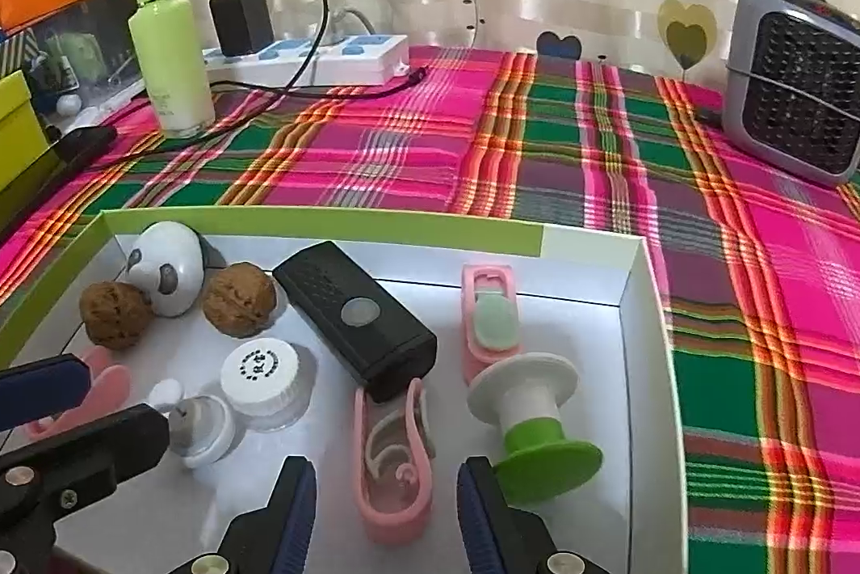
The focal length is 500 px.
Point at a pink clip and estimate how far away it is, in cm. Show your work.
Location: (392, 503)
Endpoints: (354, 466), (429, 460)
Size in the image = √((429 - 354)² + (466 - 460)²) = 75 px
Actual size ≈ 2.1 cm
Distance = focal length · actual size / size in the image = 500 · 2.1 / 75 = 14.0 cm
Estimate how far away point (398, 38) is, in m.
0.374
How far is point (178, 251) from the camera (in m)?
0.193
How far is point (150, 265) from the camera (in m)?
0.193
